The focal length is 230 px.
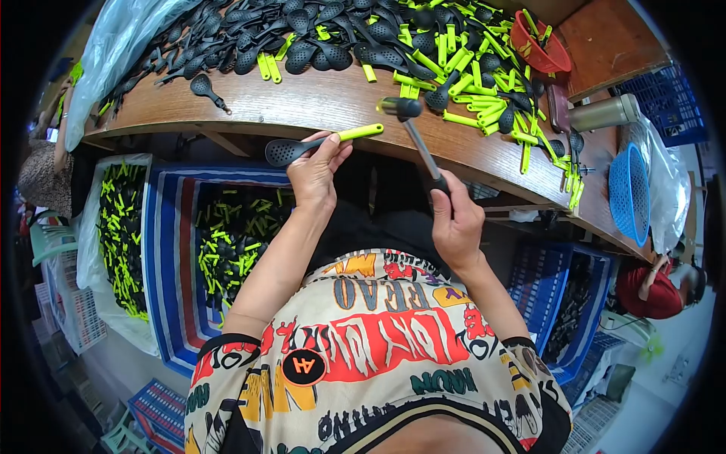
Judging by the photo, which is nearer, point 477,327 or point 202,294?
point 477,327

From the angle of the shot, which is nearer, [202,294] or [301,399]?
[301,399]

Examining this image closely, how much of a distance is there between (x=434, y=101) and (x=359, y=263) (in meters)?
0.30

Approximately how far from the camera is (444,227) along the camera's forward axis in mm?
275

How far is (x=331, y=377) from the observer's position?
16.6cm

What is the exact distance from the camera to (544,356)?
1038 millimetres

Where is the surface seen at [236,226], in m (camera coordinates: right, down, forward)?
(-0.585, -0.032, 0.908)

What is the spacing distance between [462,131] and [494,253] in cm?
101.0

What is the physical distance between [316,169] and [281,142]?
0.08 meters

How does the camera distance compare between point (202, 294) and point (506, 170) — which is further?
point (202, 294)

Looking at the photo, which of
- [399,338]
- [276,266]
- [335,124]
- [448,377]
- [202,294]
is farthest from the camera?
[202,294]

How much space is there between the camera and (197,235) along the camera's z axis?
914mm

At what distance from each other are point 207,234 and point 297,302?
94.2cm

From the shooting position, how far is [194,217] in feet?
2.83

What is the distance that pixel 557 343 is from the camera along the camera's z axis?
3.406 ft

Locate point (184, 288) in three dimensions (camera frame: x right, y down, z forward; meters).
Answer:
(-0.858, 0.258, 0.807)

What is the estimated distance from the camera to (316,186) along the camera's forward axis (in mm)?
298

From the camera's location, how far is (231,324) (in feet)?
0.92

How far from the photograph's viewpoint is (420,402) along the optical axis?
5.66 inches

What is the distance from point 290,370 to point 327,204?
216 millimetres

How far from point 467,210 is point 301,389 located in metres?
0.25

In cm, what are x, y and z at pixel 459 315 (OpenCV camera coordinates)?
(10.7, 9.6, 24.7)

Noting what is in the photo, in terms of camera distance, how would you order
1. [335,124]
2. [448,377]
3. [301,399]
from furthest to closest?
[335,124] > [448,377] > [301,399]
